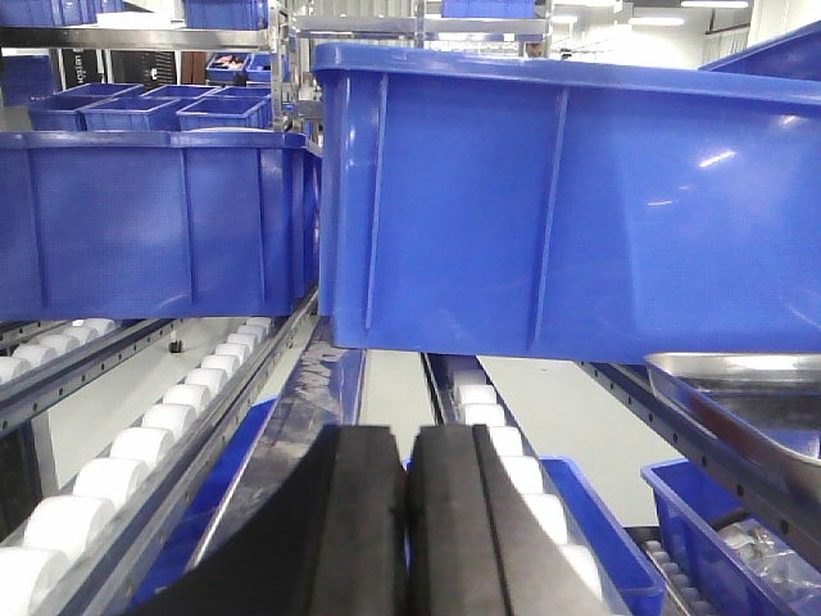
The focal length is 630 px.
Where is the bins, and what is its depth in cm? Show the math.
Pixel: (565, 207)
Edge pixels: (559, 358), (574, 63)
Size in pixels = sqrt((574 - 559)^2 + (358 - 63)^2) = 295 px
Physical size: about 17.1 cm
Depth = focal length * physical size / size in pixels = 630 * 17.1 / 295 = 36.5 cm
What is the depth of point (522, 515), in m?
0.083
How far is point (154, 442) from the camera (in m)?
0.351
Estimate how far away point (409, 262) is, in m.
0.369
